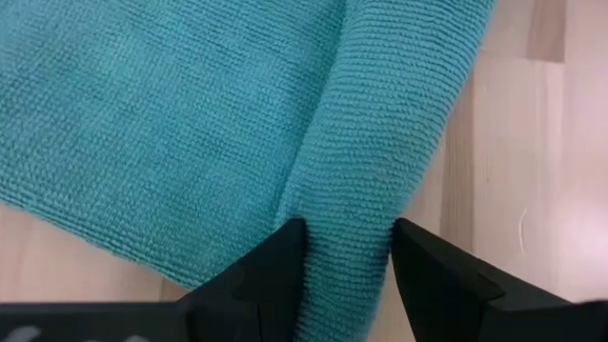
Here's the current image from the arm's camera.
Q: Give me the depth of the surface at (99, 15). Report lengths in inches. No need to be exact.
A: Close to 5 in.
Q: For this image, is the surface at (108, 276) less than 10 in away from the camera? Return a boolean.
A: True
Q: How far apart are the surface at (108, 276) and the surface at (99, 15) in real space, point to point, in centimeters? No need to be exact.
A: Around 9 cm, point to point.
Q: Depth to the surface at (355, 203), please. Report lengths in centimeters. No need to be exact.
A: Its depth is about 10 cm.
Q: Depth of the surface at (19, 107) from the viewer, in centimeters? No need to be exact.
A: 11 cm or so.
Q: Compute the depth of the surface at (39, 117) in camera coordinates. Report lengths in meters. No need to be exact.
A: About 0.11 m.
